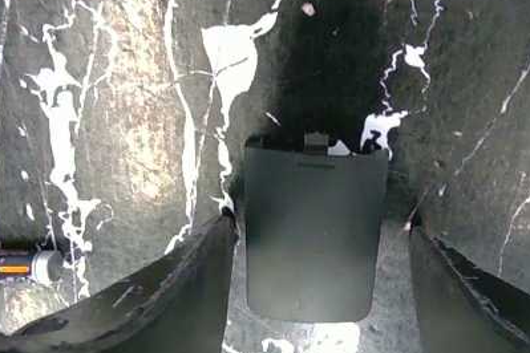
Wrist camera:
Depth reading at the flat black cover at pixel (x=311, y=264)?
5.9 inches
